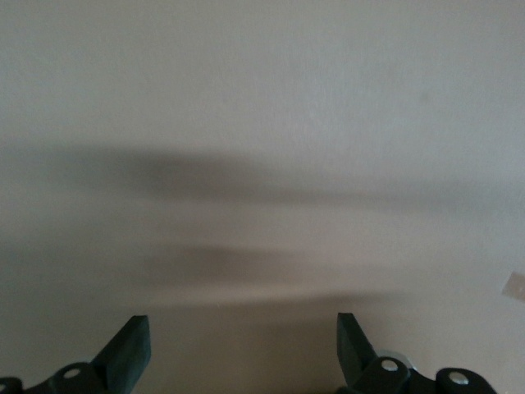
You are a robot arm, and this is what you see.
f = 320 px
How much do the fingers need to go left or right to get in line with the small metal bolt at (458,377) (m)? Use signs: + is right.
+0.068

